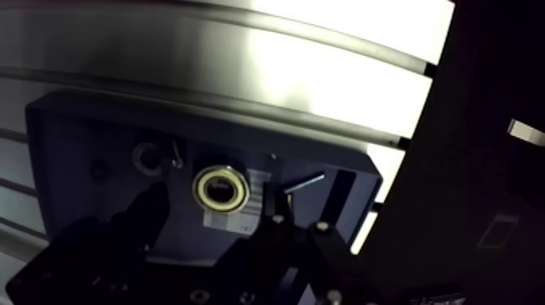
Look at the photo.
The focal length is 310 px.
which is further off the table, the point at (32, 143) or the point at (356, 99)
The point at (32, 143)
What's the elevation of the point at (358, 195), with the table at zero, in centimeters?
Roughly 2.9 centimeters
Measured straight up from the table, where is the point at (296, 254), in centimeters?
Roughly 7.5 centimeters
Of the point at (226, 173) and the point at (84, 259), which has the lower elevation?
The point at (226, 173)
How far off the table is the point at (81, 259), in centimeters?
Roughly 9.5 centimeters
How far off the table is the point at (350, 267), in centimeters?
Roughly 9.6 centimeters
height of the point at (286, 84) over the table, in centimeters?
Roughly 0.0 centimeters
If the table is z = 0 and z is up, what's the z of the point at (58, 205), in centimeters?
Roughly 1.6 centimeters
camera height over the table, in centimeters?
Roughly 16.8 centimeters
